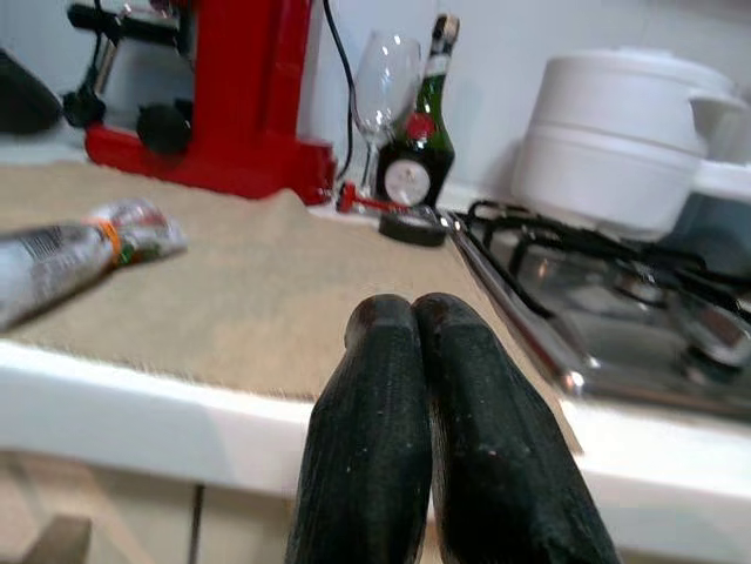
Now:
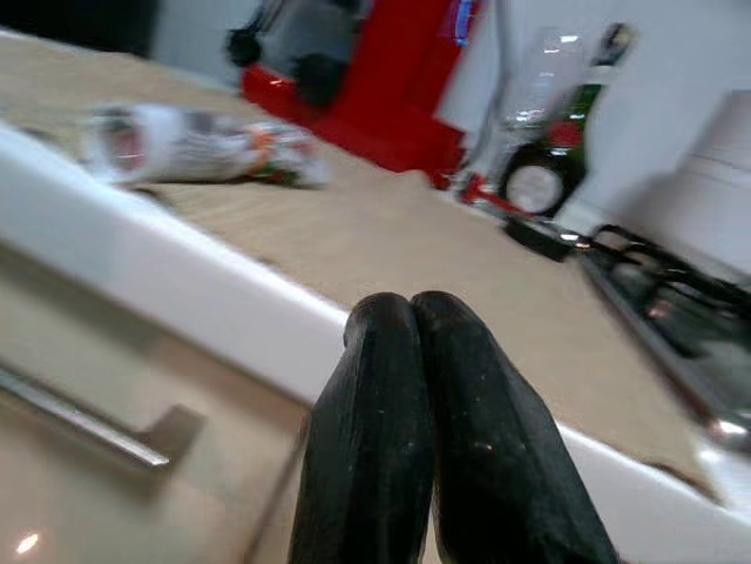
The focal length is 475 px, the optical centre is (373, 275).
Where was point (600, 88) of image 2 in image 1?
[443, 76]
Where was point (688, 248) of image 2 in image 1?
[549, 206]
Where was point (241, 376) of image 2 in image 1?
[113, 468]
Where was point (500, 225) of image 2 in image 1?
[377, 227]
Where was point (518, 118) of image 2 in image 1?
[376, 119]
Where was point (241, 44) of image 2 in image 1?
[75, 108]
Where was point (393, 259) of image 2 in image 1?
[250, 304]
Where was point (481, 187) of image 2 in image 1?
[356, 194]
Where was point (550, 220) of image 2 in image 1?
[432, 205]
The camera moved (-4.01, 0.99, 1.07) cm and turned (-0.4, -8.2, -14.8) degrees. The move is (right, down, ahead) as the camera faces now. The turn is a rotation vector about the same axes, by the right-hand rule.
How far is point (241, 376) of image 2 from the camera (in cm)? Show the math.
Match in image 1: (113, 468)
Lens distortion: small
With the camera's turn undone = (113, 468) rotated by (0.4, 8.2, 14.8) degrees = (159, 392)
Disparity in x = 159 - 241 = -82 px
Pixels from centre = 159 - 373 = -214 px
Depth = (focal length * move right - pixels from centre * move ahead) / disparity = (475 * (-4.01) - (-214) * 1.07) / (-82) = (-1904.75 - (-228.98)) / (-82) = -1675.77 / (-82) = 20.4 cm
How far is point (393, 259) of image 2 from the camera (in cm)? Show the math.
Match in image 1: (250, 304)
Lens distortion: small
With the camera's turn undone = (250, 304) rotated by (0.4, 8.2, 14.8) degrees = (317, 277)
Disparity in x = 317 - 393 = -76 px
Pixels from centre = 317 - 373 = -56 px
Depth = (focal length * move right - pixels from centre * move ahead) / disparity = (475 * (-4.01) - (-56) * 1.07) / (-76) = (-1904.75 - (-59.92)) / (-76) = -1844.83 / (-76) = 24.3 cm
